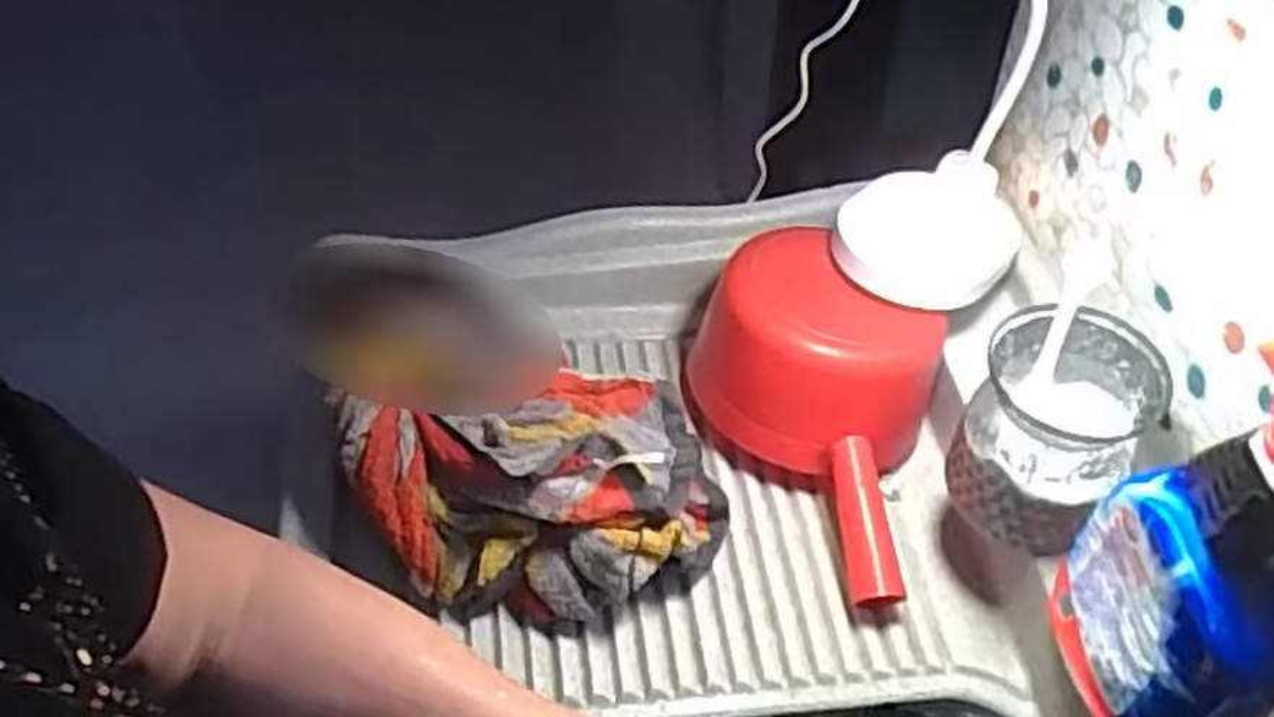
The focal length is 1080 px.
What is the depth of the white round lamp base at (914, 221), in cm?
80.9
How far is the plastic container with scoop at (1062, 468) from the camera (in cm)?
66.9
